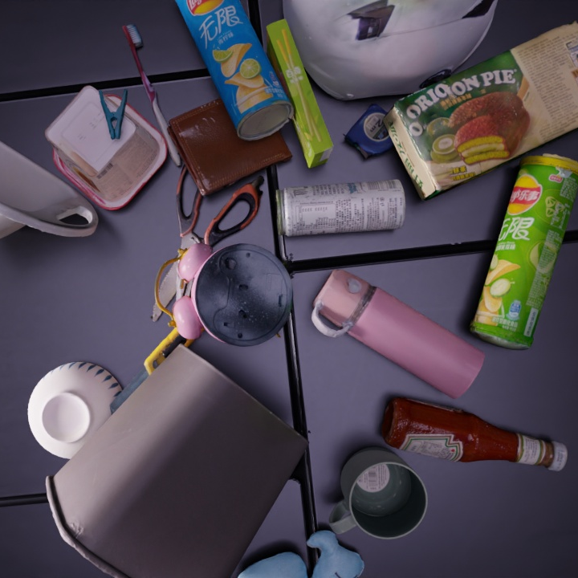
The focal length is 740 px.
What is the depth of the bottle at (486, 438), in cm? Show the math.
Edges: (382, 418), (566, 460)
True span across the view ≈ 21.9 cm
Apparent span = sqrt((566 - 382)^2 + (460 - 418)^2) = 189 px
Distance = focal length * true span / apparent span = 740 * 21.9 / 189 = 85.7 cm
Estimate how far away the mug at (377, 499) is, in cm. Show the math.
Edges: (333, 507), (426, 507)
True span across the view ≈ 10.5 cm
Apparent span = 426 - 333 = 93 px
Distance = focal length * true span / apparent span = 740 * 10.5 / 93 = 83.5 cm
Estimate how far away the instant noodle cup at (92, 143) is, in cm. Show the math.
Edges: (63, 109), (145, 184)
True span across the view ≈ 12.8 cm
Apparent span = sqrt((145 - 63)^2 + (184 - 109)^2) = 111 px
Distance = focal length * true span / apparent span = 740 * 12.8 / 111 = 85.3 cm
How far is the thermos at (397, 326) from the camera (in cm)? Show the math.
Edges: (317, 293), (478, 373)
True span across the view ≈ 20.7 cm
Apparent span = sqrt((478 - 317)^2 + (373 - 293)^2) = 180 px
Distance = focal length * true span / apparent span = 740 * 20.7 / 180 = 85.1 cm
